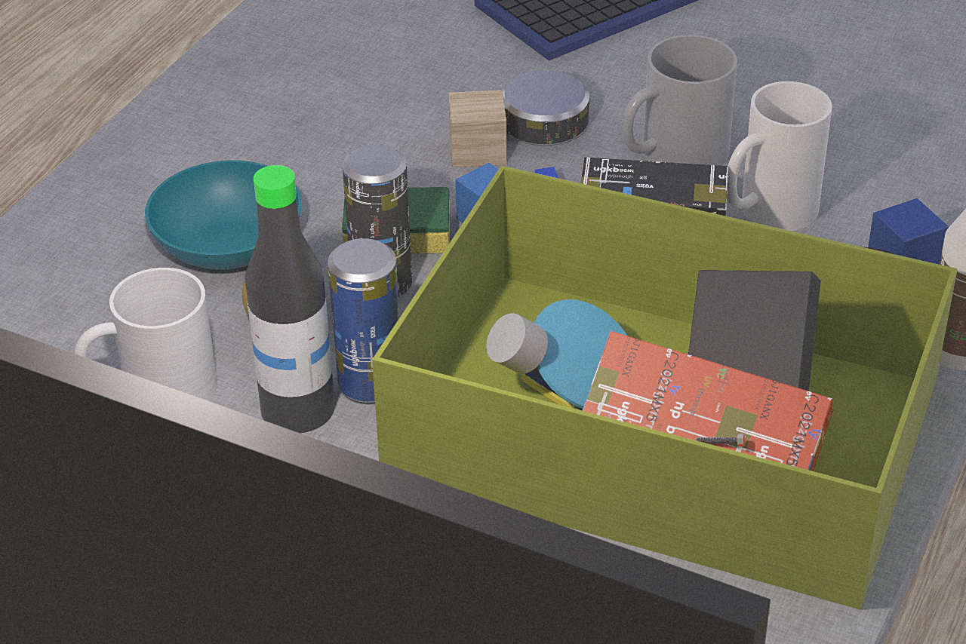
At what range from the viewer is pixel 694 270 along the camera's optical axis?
1587 millimetres

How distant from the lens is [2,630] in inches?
45.76

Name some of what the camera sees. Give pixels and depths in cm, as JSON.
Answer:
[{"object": "block", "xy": [478, 128], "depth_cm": 177.6}, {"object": "can", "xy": [361, 311], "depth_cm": 149.0}]

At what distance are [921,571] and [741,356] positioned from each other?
0.894m

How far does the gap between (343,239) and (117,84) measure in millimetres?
1449

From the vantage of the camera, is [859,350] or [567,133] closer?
[859,350]

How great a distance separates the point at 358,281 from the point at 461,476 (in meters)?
0.169

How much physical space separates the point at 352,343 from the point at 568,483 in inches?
8.50

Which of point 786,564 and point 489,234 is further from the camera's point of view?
point 489,234

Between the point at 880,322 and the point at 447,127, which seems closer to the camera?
the point at 880,322

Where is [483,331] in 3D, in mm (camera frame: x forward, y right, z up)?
(1620, 0, -8)

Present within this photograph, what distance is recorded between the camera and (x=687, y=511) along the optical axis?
4.567 feet

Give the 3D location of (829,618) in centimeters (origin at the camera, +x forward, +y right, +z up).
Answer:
(138.1, 24.9, -21.3)

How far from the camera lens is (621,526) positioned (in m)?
1.429

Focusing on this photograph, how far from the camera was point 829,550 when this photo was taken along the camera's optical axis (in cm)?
136.1

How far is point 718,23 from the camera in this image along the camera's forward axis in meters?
1.988

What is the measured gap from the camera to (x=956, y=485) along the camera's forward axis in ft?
7.699

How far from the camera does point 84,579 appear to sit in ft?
3.553
